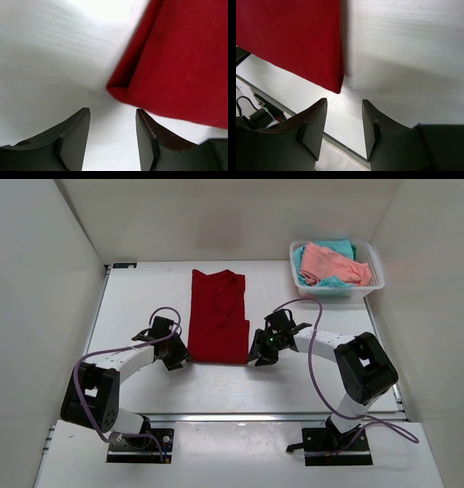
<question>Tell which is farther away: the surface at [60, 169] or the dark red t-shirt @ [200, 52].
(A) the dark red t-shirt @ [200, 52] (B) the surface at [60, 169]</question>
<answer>A</answer>
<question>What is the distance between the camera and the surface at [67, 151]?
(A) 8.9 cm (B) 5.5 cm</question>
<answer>A</answer>
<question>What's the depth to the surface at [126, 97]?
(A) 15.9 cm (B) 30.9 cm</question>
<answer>A</answer>
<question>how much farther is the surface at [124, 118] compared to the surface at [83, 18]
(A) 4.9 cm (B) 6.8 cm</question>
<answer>B</answer>
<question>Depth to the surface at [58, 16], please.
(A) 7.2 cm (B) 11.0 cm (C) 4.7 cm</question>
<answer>B</answer>
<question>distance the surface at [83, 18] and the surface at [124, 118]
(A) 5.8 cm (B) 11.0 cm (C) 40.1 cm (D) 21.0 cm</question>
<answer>B</answer>
